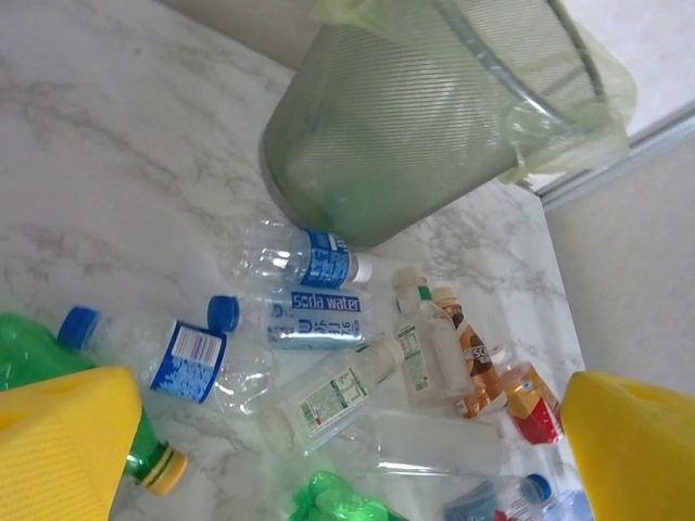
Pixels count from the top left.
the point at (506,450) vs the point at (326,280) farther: the point at (506,450)
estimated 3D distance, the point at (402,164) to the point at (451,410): 0.289 m
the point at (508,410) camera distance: 0.565 m
